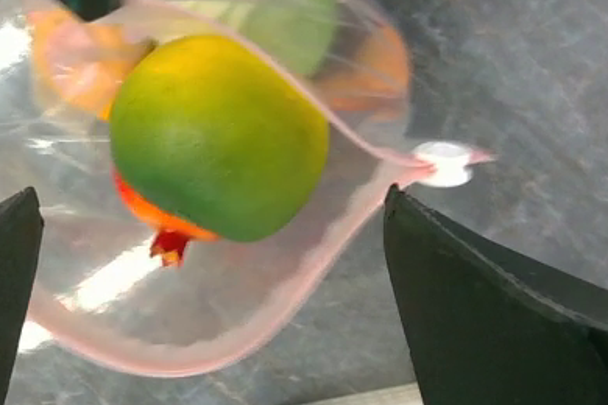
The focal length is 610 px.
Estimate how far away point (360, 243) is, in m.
0.418
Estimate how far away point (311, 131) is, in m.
0.190
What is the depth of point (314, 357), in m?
0.425
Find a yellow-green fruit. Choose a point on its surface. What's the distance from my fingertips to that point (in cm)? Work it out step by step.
Where the fingertips would meet: at (210, 209), depth ≈ 14.9 cm
Yellow-green fruit: at (219, 142), depth ≈ 17.8 cm
Ahead = object depth - fingertip depth = 17.8 - 14.9 = 2.9 cm
Right of the fingertips ≈ 0.2 cm
Down from the fingertips ≈ -1.5 cm
Distance = √(ahead² + right² + down²) = √(2.9² + 0.2² + (-1.5)²) = 3.3 cm
